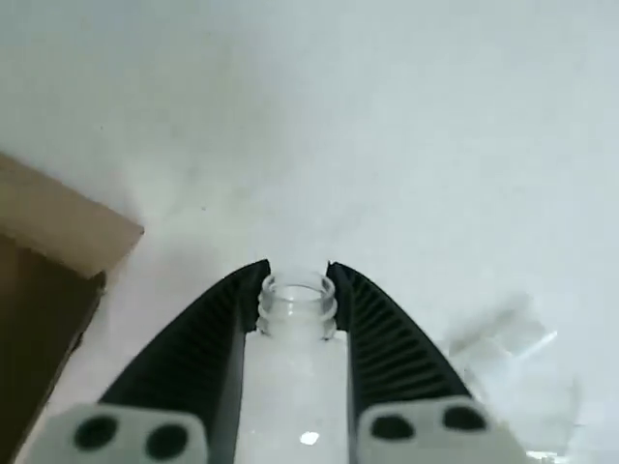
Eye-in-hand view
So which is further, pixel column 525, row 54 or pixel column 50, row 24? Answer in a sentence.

Between pixel column 50, row 24 and pixel column 525, row 54, the one that lies farther from the camera is pixel column 525, row 54.

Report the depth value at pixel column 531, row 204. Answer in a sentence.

Measured from the camera, pixel column 531, row 204 is 18.1 cm away.

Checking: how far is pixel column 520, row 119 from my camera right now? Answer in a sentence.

Along the camera's viewing axis, pixel column 520, row 119 is 17.4 cm out.

